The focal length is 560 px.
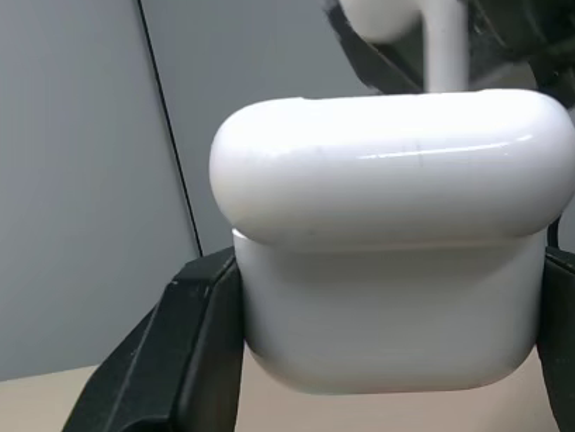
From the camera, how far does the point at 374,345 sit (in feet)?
0.281

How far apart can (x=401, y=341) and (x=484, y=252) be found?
19mm

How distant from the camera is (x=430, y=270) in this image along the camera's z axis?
0.265 feet

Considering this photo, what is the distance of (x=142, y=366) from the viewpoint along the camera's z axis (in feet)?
0.216

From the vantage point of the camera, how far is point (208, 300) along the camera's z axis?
0.252 feet

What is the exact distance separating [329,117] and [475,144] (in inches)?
0.76

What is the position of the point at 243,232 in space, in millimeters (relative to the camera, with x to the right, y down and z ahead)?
(-6, 2, 78)

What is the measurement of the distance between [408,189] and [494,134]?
13mm

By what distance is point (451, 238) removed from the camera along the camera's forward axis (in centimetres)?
7.4

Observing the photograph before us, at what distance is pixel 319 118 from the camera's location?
0.074 meters

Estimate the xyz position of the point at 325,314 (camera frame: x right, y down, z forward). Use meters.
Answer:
(0.006, 0.015, 0.085)

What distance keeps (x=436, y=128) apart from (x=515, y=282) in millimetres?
27

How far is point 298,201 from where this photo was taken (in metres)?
0.072

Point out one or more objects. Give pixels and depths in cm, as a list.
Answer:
- white case (392, 242): 7.5 cm

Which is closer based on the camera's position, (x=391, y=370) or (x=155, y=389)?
(x=155, y=389)

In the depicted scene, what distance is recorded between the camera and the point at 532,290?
3.20 inches

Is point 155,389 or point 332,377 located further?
point 332,377
